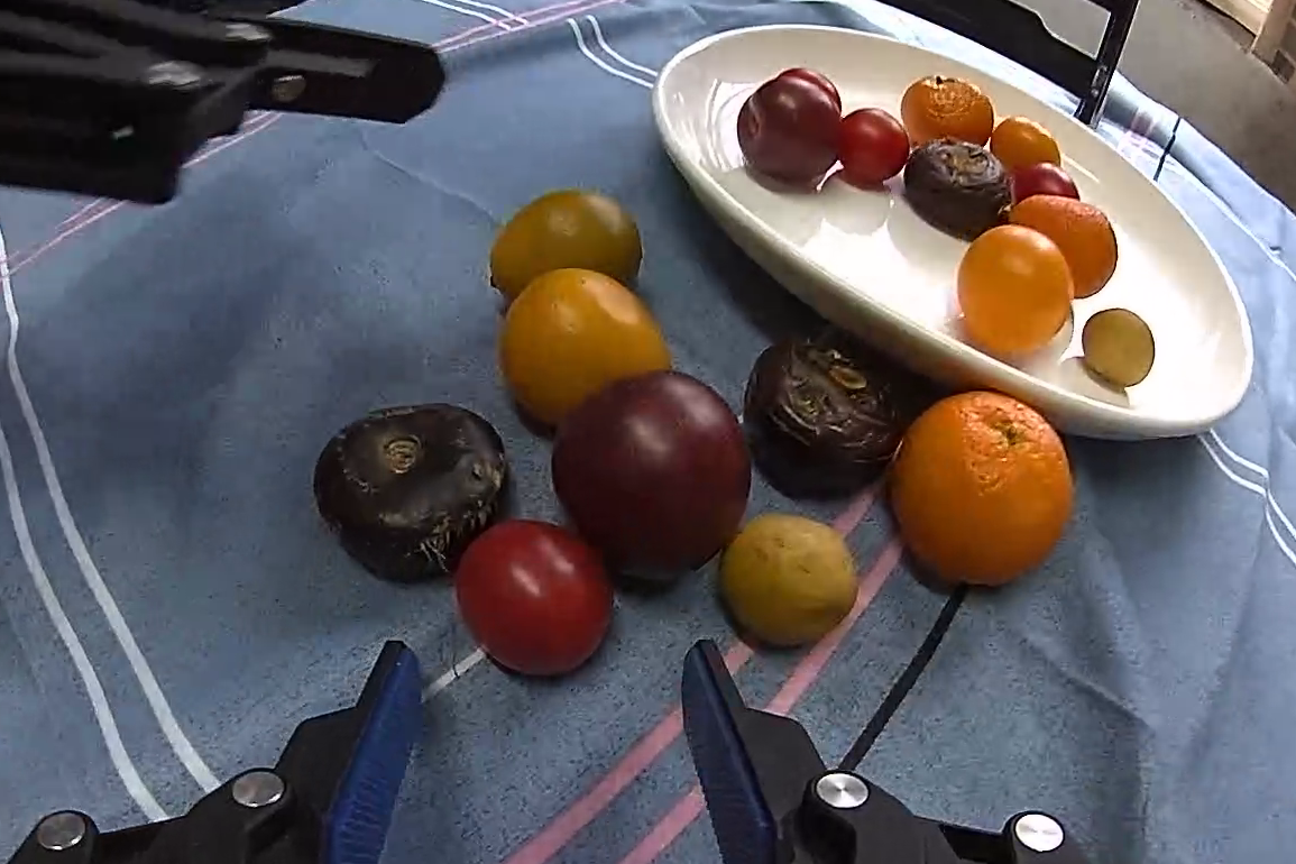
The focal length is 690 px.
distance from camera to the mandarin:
12.6 cm
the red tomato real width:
3.1 cm
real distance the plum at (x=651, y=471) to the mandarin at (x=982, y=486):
7.3 cm
